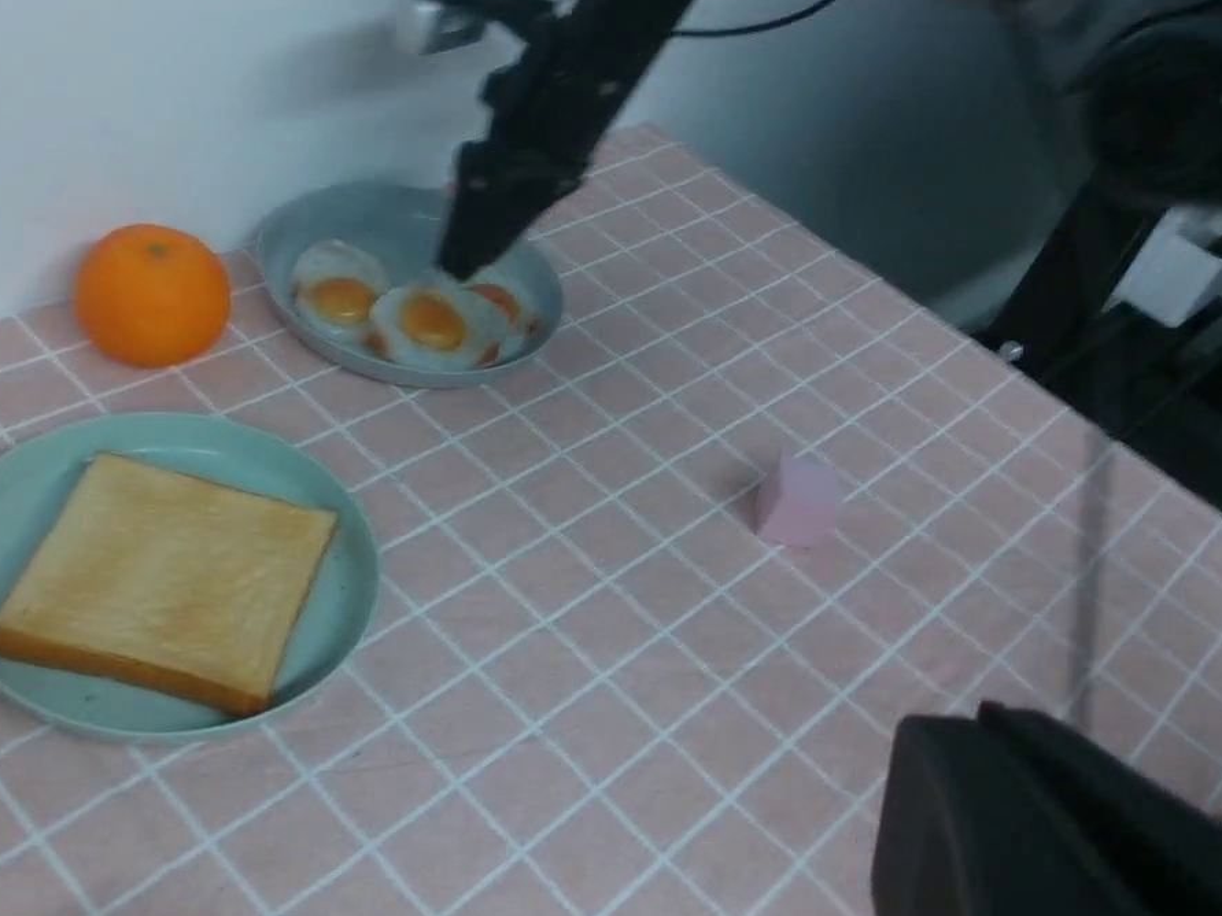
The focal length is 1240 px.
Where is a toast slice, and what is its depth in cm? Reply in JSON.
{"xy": [163, 586], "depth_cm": 53.7}
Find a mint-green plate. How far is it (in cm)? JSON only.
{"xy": [6, 513], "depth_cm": 58.9}
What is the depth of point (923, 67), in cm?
128.8
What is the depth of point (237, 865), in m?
0.495
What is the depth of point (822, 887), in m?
0.558
